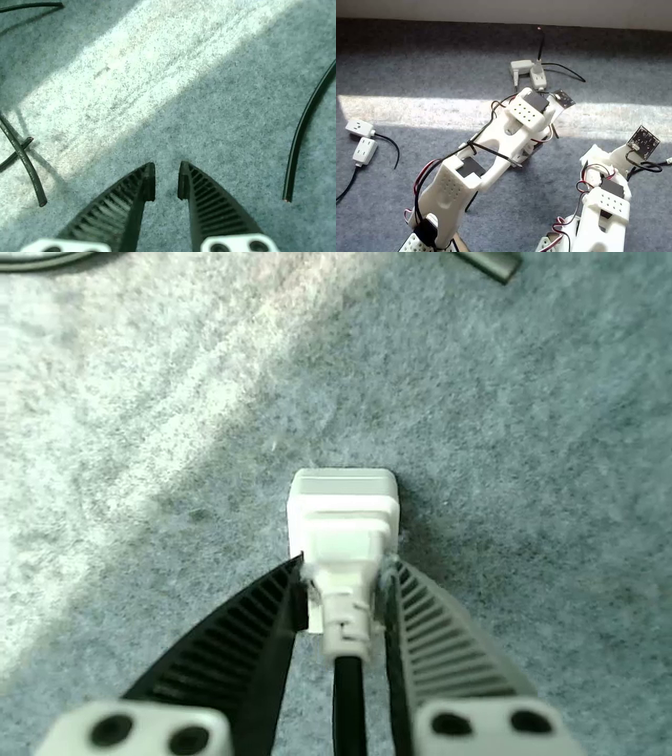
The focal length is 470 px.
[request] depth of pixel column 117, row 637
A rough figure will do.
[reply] The camera sees pixel column 117, row 637 at a depth of 188 mm.
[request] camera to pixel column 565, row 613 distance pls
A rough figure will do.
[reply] Pixel column 565, row 613 has a depth from the camera of 174 mm.
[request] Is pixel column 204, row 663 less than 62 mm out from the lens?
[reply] No.
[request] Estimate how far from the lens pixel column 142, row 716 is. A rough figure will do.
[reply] The distance between the lens and pixel column 142, row 716 is 73 mm.
